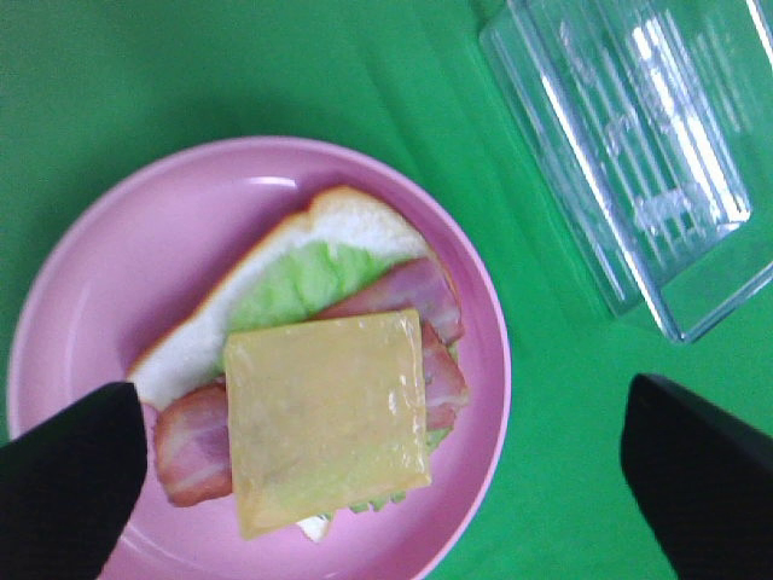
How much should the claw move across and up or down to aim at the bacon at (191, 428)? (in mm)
left 75 millimeters and down 73 millimeters
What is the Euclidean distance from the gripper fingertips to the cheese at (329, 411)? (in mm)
137 millimeters
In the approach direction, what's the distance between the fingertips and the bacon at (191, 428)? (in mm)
99 millimeters
